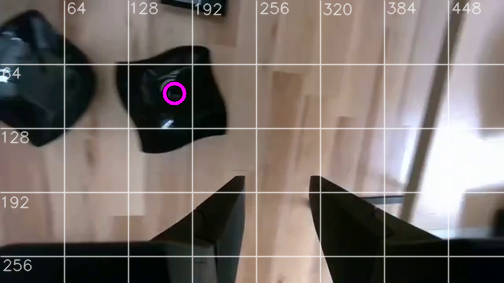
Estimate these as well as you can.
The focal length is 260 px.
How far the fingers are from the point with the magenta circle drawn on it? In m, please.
about 0.169 m
